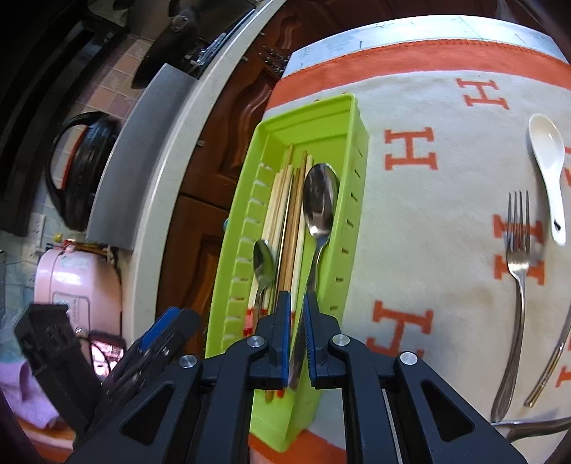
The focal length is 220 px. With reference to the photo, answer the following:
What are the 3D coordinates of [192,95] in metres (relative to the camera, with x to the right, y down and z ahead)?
(-0.190, -0.274, 0.304)

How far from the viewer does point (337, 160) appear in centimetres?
19.6

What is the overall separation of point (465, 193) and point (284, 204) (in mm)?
168

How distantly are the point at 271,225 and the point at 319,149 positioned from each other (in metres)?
0.095

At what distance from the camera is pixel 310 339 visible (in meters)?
0.082

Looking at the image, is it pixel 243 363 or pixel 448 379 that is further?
pixel 448 379

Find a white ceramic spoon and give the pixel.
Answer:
(547, 171)

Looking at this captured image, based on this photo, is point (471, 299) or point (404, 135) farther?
point (404, 135)

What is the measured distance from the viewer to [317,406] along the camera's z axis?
15.4 cm

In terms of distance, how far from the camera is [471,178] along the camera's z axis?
0.392 ft

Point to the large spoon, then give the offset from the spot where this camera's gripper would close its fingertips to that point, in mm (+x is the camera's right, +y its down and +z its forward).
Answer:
(319, 200), offset (18, -70, 39)

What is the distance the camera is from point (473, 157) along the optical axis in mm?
119

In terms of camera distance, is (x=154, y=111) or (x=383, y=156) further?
(x=154, y=111)

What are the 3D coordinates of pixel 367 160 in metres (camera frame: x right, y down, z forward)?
(0.065, -0.075, 0.179)

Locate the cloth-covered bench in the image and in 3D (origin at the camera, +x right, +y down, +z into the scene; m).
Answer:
[421, 228], at (0.092, -0.011, 0.141)

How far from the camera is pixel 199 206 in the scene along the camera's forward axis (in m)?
0.343

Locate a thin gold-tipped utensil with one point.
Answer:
(549, 364)

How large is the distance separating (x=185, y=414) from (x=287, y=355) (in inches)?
1.75

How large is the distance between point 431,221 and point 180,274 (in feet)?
1.157

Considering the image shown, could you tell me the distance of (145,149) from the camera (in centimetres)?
27.8

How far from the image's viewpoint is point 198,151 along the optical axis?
0.323 meters

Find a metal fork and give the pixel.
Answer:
[517, 271]
